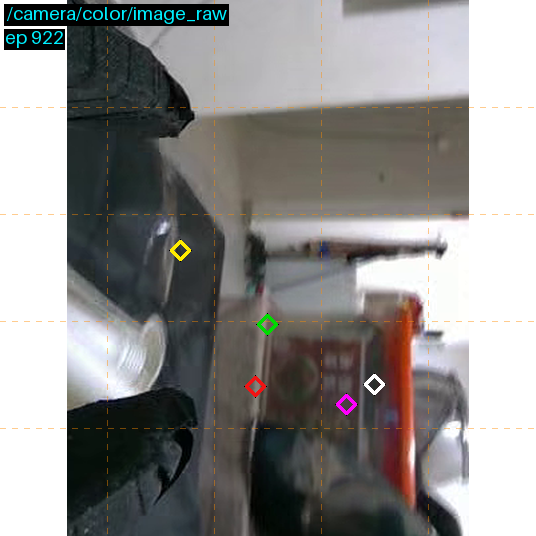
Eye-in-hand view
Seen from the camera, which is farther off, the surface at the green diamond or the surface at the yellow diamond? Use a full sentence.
For the surface at the green diamond versus the surface at the yellow diamond, the deeper object is the surface at the green diamond.
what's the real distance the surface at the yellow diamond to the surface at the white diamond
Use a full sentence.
Between the surface at the yellow diamond and the surface at the white diamond, the distance is 0.560 m.
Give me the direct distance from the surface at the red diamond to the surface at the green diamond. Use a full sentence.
Taking depth into account, the surface at the red diamond and the surface at the green diamond are 0.128 m apart.
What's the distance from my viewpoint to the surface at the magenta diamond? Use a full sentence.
The distance from the camera to the surface at the magenta diamond is 1.022 m.
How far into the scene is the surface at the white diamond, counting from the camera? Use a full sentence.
The depth of the surface at the white diamond is 1.028 m.
